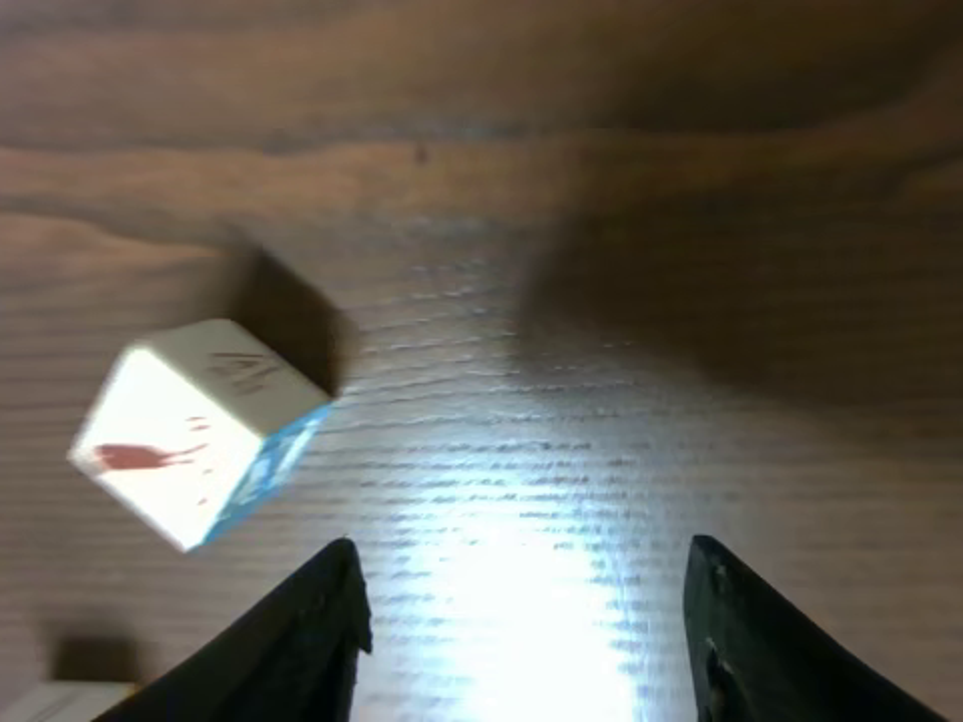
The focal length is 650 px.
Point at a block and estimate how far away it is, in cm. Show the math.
Pixel: (205, 414)
Opposite edges: (131, 508), (262, 345)
Span in pixels = sqrt((262 - 131)**2 + (508 - 345)**2) = 209 px
Physical span ~ 4.0 cm
Distance = focal length * physical span / span in pixels = 650 * 4.0 / 209 = 12.4 cm
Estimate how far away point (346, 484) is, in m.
0.148
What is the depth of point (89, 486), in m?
0.163
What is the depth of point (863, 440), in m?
0.124
